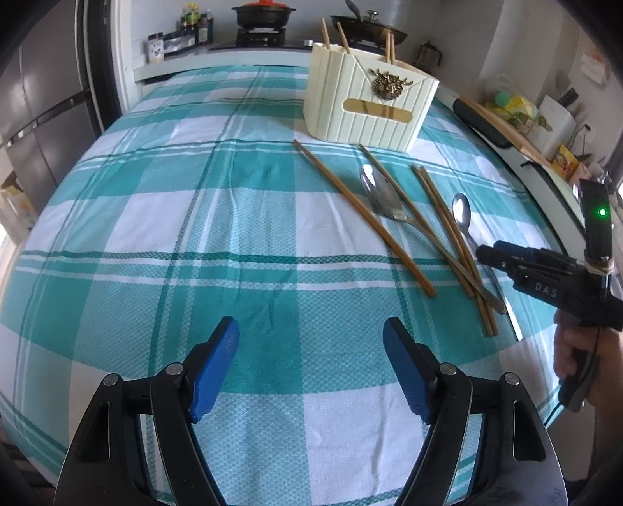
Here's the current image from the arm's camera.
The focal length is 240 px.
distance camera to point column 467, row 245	8.7 in
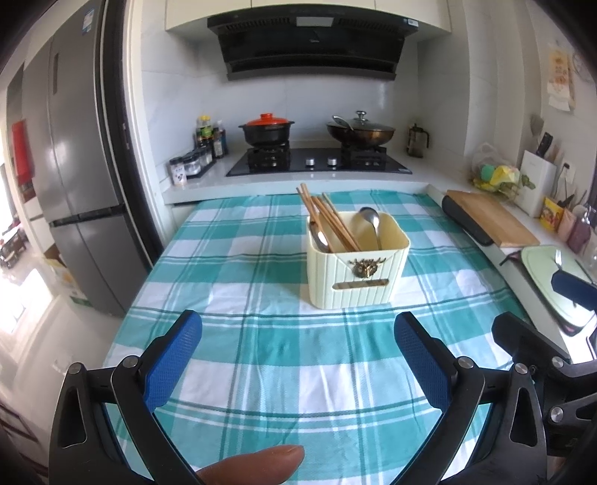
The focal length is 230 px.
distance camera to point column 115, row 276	37.3 in
